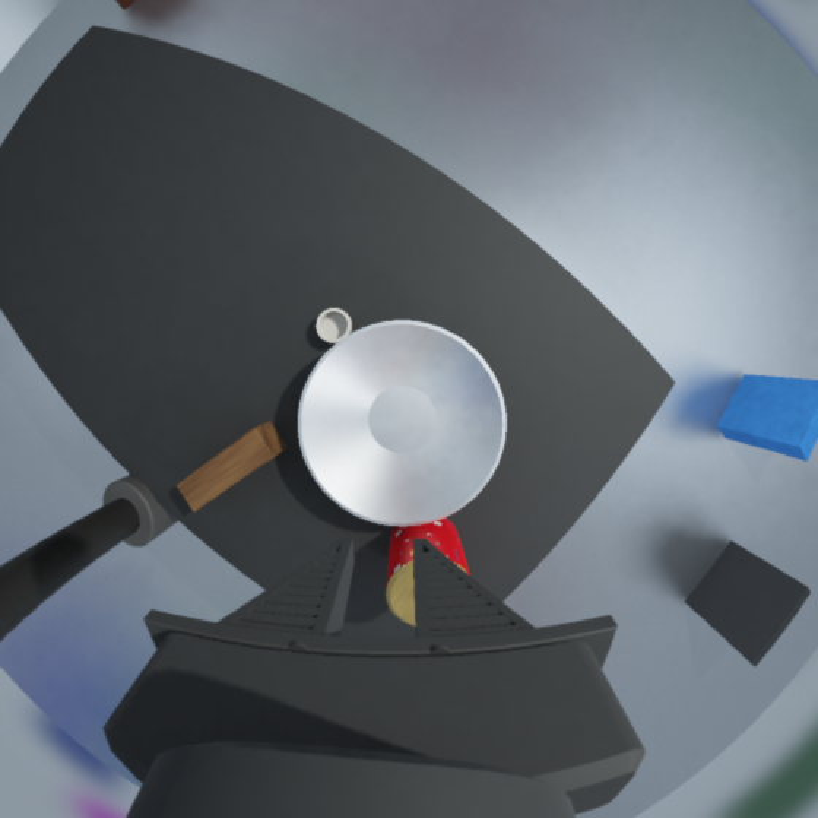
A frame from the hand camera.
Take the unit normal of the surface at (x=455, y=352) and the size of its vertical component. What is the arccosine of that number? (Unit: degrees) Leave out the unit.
41
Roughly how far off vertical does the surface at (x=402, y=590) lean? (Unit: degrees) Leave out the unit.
90
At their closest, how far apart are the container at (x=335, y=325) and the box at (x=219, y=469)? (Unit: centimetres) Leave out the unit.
10
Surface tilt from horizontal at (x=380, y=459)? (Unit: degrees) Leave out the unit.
40
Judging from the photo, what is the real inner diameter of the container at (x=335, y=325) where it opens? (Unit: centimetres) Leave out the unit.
3
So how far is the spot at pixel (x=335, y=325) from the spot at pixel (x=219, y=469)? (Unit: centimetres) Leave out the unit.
18
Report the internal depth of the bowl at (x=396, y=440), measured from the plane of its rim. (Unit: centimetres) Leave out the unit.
5
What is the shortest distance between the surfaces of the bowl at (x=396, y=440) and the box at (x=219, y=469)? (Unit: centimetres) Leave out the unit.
3
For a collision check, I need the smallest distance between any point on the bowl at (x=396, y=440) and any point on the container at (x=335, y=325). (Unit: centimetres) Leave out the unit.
3
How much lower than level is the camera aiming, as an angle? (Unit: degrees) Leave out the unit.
83
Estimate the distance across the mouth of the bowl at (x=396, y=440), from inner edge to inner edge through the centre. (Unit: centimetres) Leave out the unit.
18
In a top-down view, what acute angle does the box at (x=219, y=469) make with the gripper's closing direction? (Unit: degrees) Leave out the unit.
32
